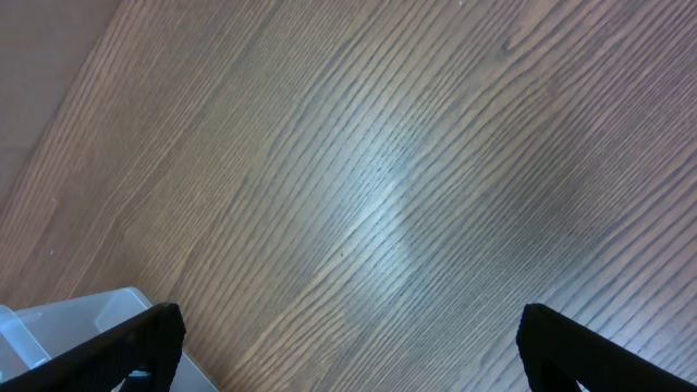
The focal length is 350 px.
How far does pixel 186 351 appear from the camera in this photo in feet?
1.311

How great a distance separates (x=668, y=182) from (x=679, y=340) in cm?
12.5

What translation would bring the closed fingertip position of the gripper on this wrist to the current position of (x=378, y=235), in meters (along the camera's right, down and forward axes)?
(0.032, 0.004, 0.243)

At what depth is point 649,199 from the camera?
0.918 ft

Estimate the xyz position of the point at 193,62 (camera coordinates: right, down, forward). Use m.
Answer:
(-0.166, -0.145, 0.385)

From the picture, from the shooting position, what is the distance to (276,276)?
0.367 metres

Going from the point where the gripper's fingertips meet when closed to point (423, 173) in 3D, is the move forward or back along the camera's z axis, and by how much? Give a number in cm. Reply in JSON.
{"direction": "forward", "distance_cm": 23.0}

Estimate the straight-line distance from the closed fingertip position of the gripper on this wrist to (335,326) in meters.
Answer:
0.275

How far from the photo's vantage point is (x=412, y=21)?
323 millimetres

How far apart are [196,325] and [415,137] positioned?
0.313m

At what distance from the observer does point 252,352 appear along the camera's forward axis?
0.378 metres

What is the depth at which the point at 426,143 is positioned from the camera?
12.73 inches

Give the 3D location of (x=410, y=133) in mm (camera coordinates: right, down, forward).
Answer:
(60, -57, 327)

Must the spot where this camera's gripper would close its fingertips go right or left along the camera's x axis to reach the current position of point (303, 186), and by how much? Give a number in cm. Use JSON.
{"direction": "left", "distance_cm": 4.2}

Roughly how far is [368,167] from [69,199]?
38.3 centimetres

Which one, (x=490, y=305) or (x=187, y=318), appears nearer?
(x=490, y=305)

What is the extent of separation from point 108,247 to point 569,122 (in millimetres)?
507

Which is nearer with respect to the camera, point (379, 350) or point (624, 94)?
point (624, 94)

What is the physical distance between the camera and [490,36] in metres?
0.307

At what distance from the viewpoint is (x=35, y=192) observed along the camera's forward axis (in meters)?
0.453

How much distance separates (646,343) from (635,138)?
16.6 centimetres

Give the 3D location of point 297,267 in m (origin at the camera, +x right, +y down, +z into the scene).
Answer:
(-0.048, 0.074, 0.360)

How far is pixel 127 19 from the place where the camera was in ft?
1.331

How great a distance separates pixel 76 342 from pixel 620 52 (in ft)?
1.697

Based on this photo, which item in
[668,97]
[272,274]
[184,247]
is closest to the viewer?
[668,97]

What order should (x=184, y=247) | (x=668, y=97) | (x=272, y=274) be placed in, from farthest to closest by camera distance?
(x=184, y=247)
(x=272, y=274)
(x=668, y=97)

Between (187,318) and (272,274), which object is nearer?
(272,274)
